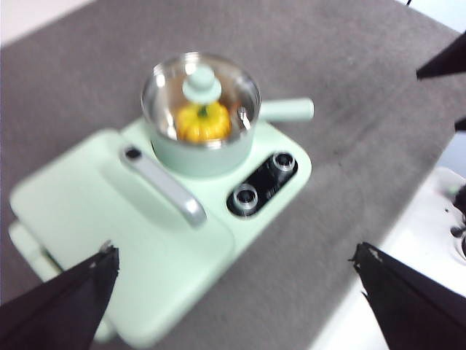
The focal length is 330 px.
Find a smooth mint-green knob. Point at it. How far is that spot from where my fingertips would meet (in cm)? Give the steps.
Where the fingertips would meet: pixel (241, 255), depth ≈ 12.3 cm
Smooth mint-green knob: pixel (201, 85), depth ≈ 40.3 cm
Ahead = object depth − fingertip depth = 40.3 − 12.3 = 28.0 cm
Right of the fingertips ≈ -4.6 cm
Down from the fingertips ≈ -13.9 cm
Straight-line distance = √(ahead² + right² + down²) = √(28.0² + (-4.6)² + (-13.9)²) = 31.6 cm
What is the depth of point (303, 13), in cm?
77.5
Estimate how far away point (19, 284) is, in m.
0.442
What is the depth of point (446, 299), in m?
0.081
